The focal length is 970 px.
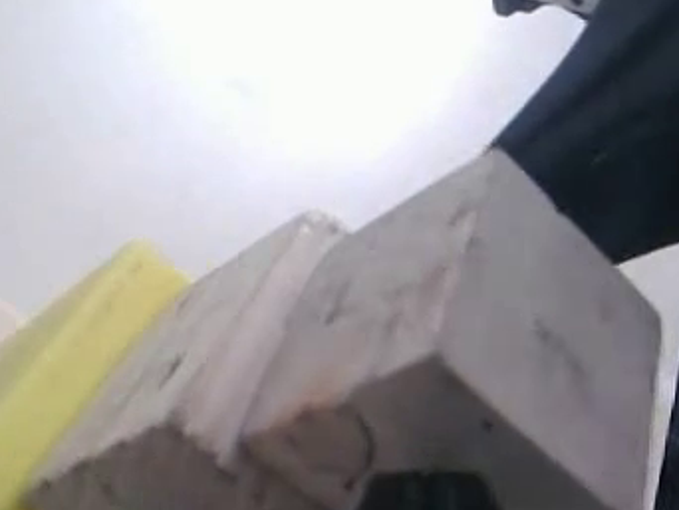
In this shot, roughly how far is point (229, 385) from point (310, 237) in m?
0.034

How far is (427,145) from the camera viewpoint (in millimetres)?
499

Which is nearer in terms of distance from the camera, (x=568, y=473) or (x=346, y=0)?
(x=568, y=473)

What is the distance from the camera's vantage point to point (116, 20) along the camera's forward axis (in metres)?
0.399

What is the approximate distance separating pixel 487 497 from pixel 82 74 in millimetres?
309

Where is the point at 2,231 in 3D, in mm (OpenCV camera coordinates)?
(-110, -8, 335)

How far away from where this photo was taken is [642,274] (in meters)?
0.594

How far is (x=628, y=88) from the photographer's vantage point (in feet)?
0.512

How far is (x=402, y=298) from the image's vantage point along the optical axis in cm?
12.4

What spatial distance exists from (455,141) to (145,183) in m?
0.196

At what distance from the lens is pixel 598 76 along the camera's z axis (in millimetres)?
158

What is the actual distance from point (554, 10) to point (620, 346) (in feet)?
1.800

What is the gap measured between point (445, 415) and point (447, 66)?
0.443m

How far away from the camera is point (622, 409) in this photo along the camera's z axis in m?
0.127

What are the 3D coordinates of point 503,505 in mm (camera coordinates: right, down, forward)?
(21, 31, 121)

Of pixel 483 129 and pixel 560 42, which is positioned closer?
pixel 483 129

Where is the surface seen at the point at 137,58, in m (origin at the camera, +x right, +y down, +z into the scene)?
(-0.079, -0.077, 0.398)

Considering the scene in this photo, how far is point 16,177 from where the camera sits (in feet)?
1.133

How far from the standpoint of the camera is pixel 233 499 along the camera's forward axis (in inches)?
5.51

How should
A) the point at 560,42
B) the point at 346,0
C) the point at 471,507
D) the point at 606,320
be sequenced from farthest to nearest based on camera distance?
the point at 560,42 → the point at 346,0 → the point at 606,320 → the point at 471,507

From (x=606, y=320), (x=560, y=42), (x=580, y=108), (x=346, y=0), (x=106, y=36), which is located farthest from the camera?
(x=560, y=42)

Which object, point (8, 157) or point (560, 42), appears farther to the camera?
point (560, 42)
